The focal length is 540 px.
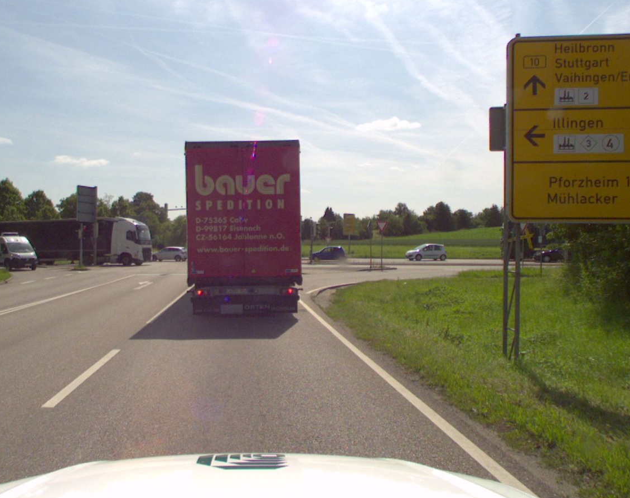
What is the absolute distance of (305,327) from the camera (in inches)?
422

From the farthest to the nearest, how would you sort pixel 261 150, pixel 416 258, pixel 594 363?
1. pixel 416 258
2. pixel 261 150
3. pixel 594 363

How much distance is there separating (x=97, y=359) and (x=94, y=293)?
11934 mm

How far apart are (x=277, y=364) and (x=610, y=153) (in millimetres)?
5294

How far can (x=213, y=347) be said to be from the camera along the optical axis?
8.30 m

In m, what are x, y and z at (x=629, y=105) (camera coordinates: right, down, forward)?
(4.10, -1.90, 8.03)

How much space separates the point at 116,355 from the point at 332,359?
124 inches

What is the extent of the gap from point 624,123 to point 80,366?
796 cm

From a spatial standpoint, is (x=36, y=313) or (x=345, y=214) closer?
(x=36, y=313)

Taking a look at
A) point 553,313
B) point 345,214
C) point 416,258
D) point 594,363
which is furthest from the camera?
point 345,214

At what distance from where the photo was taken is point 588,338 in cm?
1040

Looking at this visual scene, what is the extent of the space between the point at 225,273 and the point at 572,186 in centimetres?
684

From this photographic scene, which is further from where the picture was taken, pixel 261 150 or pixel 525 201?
pixel 261 150

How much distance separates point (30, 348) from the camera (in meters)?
7.85

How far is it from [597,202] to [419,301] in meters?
9.38

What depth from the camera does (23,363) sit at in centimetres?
683

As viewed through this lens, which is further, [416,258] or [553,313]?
[416,258]

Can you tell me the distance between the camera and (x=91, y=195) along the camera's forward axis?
40.9 m

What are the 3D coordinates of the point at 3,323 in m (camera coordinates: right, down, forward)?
(-6.63, 1.55, 10.51)

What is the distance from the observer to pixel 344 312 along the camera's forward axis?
12.6m

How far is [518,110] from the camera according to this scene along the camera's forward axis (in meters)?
7.95

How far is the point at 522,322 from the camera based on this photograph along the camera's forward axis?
1300 cm

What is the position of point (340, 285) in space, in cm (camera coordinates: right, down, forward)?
(79, 146, 2226)
